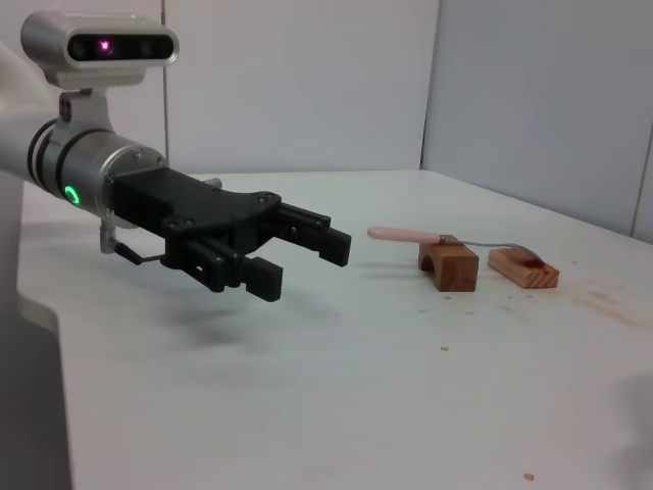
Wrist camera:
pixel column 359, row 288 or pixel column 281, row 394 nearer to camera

pixel column 281, row 394

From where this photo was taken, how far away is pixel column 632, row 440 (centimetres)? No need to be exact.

31 cm

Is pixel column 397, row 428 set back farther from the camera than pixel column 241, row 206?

no

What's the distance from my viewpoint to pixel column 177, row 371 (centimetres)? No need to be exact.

34 cm

